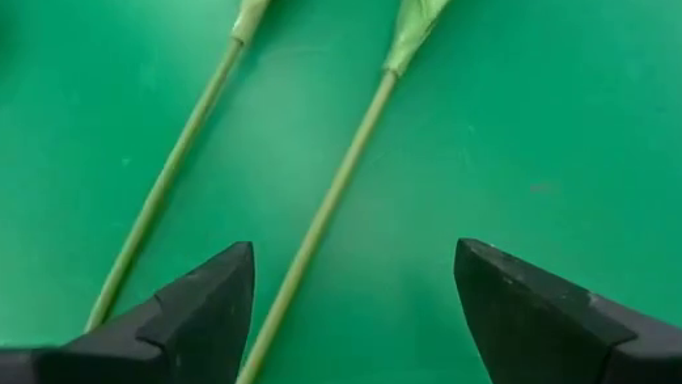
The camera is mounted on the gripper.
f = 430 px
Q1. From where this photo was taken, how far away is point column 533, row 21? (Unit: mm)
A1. 173

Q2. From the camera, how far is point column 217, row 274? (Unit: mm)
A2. 83

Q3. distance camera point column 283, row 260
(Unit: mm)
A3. 147

